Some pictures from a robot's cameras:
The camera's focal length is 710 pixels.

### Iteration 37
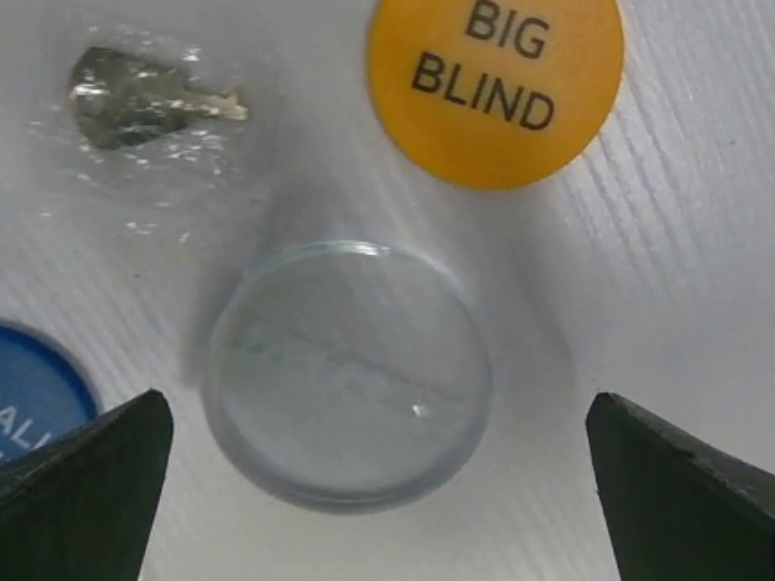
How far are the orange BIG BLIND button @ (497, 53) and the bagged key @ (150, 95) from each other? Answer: 0.067 m
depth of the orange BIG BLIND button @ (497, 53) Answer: 0.132 m

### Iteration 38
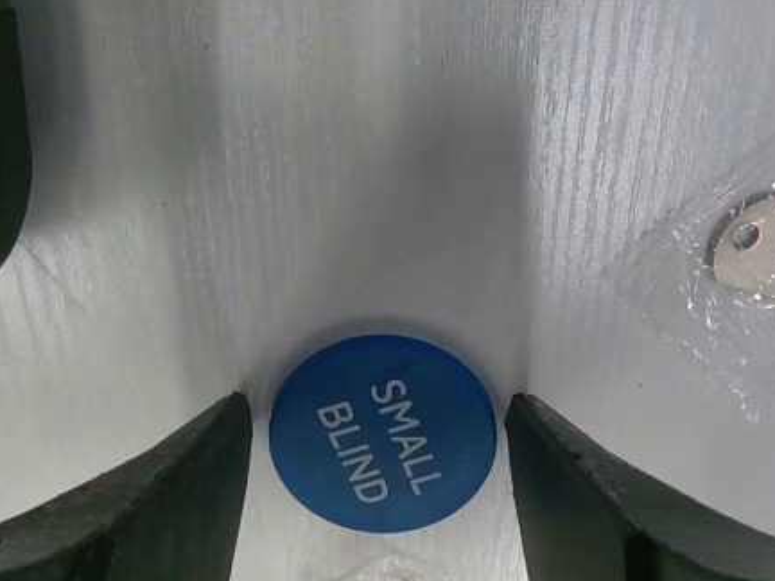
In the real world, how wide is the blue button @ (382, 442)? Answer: 0.047 m
